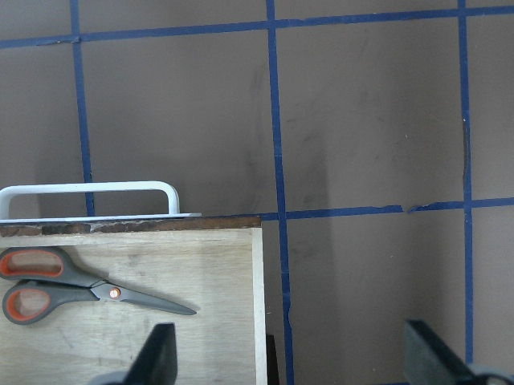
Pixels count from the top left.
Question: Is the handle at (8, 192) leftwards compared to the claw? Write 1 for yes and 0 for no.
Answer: 1

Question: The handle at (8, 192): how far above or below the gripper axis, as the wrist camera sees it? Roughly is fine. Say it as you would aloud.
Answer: up by forty-two millimetres

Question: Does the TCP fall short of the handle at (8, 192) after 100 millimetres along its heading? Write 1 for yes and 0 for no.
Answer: 1

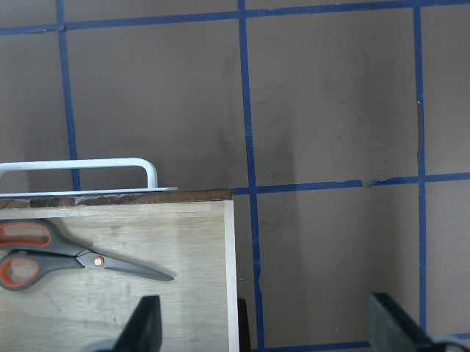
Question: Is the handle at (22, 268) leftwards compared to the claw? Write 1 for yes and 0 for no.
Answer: 1

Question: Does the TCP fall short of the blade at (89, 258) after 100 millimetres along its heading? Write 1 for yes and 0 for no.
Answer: 1

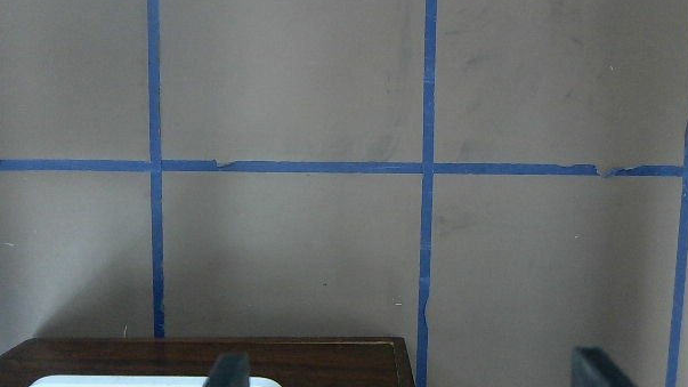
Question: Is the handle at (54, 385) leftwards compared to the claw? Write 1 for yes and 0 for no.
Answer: 1

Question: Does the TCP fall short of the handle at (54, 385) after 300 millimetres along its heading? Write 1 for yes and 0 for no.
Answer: 0

